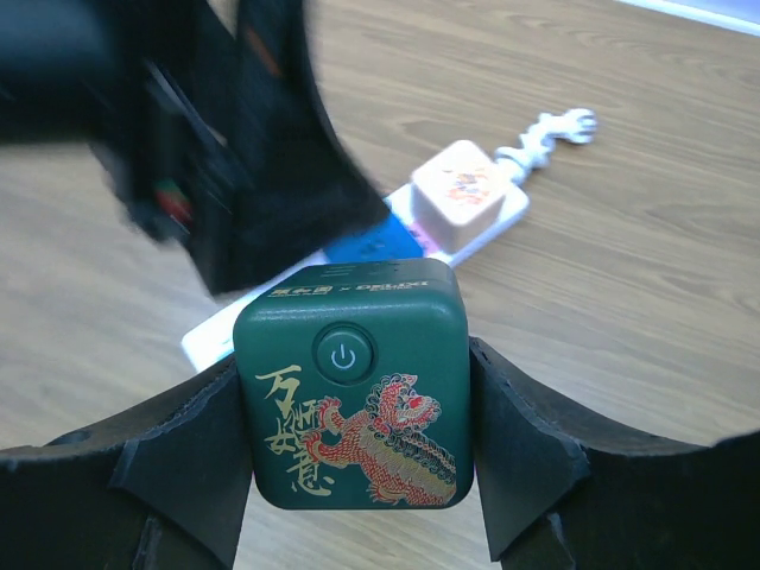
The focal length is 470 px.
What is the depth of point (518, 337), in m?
0.39
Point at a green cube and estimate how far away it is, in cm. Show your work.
Location: (352, 350)
Opposite edges: (243, 390), (468, 381)
Span in pixels = √((468 - 243)² + (390 - 381)²) = 225 px
Physical span ≈ 5.4 cm
Distance = focal length · physical span / span in pixels = 470 · 5.4 / 225 = 11.3 cm
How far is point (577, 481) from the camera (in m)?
0.06
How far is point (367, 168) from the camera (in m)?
0.45
